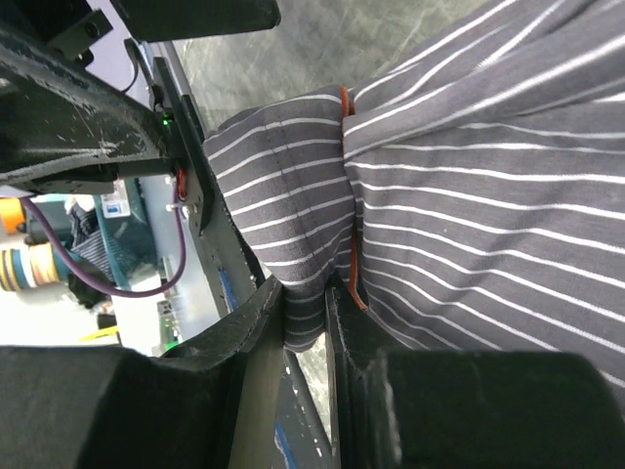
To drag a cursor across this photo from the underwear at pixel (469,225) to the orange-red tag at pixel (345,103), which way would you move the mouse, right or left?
left
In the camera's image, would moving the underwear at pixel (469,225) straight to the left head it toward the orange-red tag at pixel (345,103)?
yes
